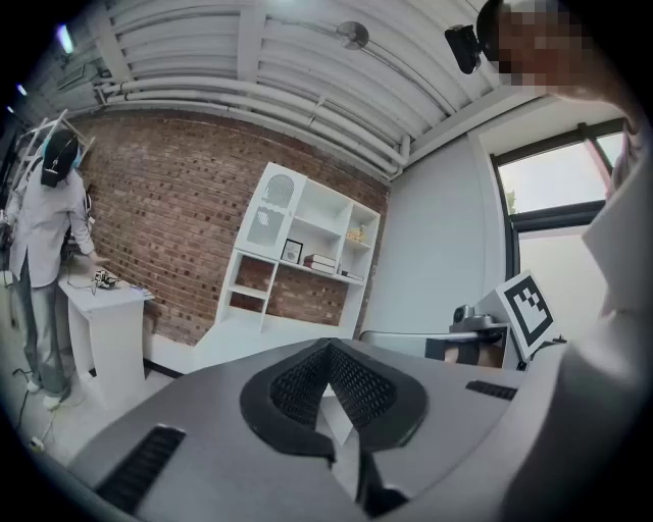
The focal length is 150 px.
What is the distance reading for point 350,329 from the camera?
4.044 ft

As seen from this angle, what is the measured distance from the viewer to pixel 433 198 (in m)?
1.177

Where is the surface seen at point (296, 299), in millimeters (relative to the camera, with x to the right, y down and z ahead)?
(-265, 323, 1301)

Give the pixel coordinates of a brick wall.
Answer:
(174,215)

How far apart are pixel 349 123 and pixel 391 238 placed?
1.177 m

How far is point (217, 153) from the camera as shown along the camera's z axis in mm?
1060

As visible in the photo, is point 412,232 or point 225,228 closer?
point 225,228

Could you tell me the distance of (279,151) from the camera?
4.189 ft

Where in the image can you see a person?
[46, 235]

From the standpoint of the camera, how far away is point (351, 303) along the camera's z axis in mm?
1321

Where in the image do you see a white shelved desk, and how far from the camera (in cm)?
[248, 327], 93.4 cm

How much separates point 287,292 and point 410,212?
140.1 cm

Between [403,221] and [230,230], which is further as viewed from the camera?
[403,221]

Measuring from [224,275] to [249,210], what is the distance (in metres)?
0.582

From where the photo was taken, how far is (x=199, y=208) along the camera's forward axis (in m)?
1.023

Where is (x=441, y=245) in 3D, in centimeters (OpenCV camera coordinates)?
(88.4, -13.1, 103.3)

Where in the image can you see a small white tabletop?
(107, 296)

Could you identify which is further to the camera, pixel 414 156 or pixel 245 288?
pixel 414 156

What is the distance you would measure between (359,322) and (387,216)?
1.244 metres

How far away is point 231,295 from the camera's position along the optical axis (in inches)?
40.22

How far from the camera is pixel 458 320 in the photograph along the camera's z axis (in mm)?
143
